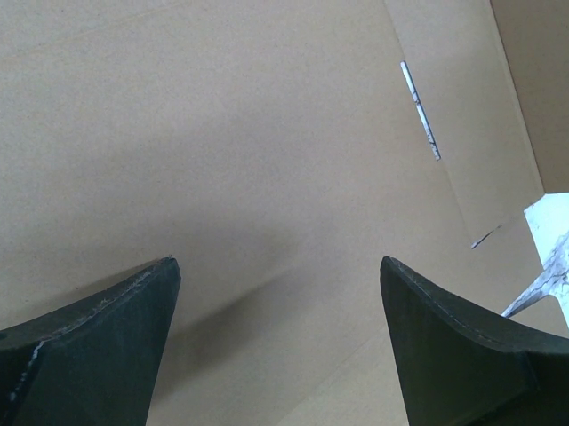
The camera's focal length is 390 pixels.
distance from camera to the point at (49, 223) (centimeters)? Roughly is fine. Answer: 14 cm
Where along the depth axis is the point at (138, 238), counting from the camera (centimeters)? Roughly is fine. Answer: 15 cm
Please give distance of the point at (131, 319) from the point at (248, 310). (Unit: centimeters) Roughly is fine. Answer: 7 cm
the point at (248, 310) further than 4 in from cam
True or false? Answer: true
